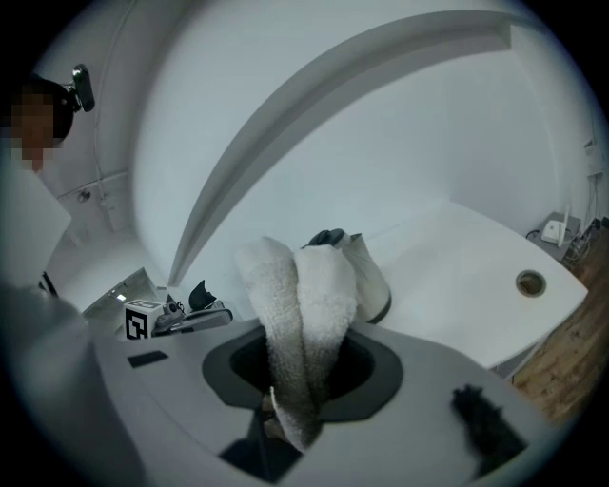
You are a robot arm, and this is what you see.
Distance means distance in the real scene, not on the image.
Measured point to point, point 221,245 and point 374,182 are one hundred fifteen centimetres apart.
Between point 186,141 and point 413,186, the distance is one hundred sixteen centimetres.
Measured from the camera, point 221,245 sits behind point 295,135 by fifty-three centimetres.
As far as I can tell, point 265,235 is eighty-seven centimetres from the camera.
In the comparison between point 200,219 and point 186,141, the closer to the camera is point 186,141.
